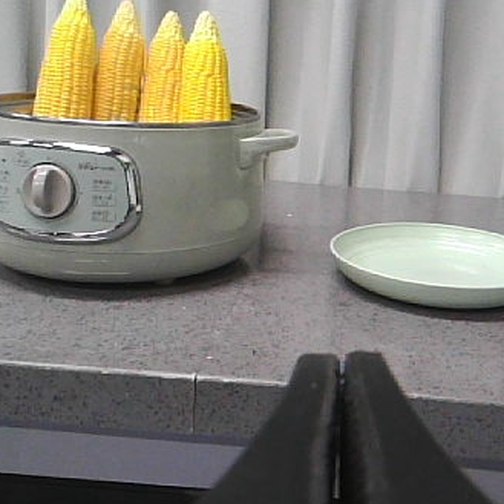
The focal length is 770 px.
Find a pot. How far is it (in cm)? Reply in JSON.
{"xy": [80, 201], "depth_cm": 56.0}
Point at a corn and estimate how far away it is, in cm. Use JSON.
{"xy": [63, 94], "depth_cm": 68.3}
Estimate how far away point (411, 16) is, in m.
1.051
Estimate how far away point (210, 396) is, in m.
0.478
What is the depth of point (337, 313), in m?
0.594
